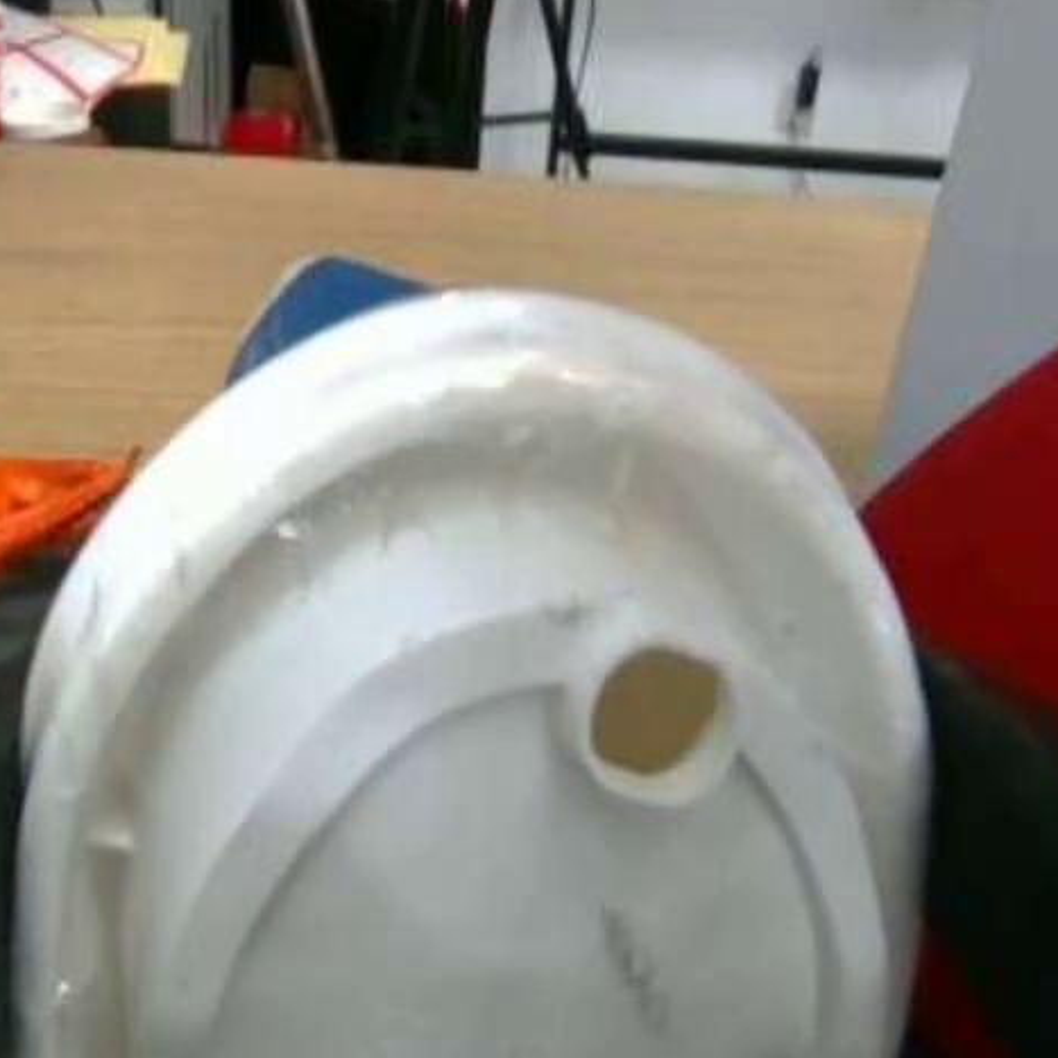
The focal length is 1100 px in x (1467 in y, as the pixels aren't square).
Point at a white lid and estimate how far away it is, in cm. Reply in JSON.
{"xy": [474, 710], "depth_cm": 9.3}
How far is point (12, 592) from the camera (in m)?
0.227
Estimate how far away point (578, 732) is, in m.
0.093
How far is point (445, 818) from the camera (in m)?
0.095
